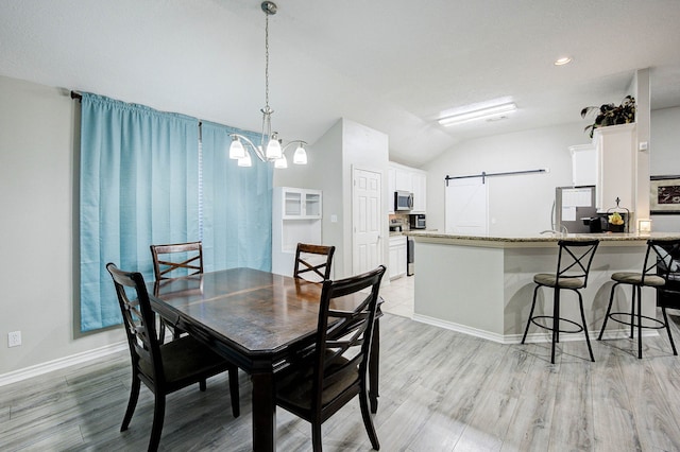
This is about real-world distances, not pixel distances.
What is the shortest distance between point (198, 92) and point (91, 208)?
1.51m

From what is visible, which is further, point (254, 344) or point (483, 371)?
point (483, 371)

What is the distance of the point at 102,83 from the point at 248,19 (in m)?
1.44

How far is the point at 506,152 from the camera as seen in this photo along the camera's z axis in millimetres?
6031

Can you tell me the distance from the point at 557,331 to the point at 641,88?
2969mm

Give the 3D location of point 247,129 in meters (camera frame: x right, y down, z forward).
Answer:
(-1.25, -1.29, 3.94)

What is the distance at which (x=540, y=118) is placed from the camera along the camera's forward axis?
509cm

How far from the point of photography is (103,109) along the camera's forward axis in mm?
2727

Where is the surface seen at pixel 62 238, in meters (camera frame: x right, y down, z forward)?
(-2.45, 0.11, 2.59)

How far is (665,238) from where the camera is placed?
106 inches

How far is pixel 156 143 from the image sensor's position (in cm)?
305

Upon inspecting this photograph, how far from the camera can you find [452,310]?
3291mm

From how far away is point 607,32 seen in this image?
2619 millimetres

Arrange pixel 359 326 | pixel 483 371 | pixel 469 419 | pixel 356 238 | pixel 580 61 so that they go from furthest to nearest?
pixel 356 238, pixel 580 61, pixel 483 371, pixel 469 419, pixel 359 326

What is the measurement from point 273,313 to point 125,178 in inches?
90.7

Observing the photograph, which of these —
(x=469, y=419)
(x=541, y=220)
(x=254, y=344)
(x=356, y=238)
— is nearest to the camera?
(x=254, y=344)

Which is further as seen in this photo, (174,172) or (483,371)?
(174,172)

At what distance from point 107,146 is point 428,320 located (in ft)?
12.4

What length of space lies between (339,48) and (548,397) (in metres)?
3.39

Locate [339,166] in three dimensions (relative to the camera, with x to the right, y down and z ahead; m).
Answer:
(-0.01, -0.88, 4.32)

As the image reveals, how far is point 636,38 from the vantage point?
2.71 meters

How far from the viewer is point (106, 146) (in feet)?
9.01
